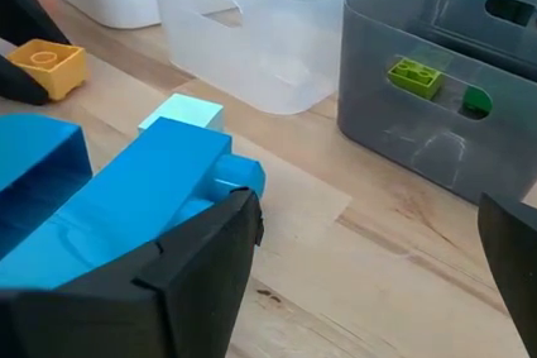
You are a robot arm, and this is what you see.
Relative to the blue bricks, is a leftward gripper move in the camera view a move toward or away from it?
toward
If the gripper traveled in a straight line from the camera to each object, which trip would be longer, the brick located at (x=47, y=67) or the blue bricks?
the brick
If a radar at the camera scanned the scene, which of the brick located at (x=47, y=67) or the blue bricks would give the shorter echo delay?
the blue bricks
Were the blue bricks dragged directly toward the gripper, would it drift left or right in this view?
right
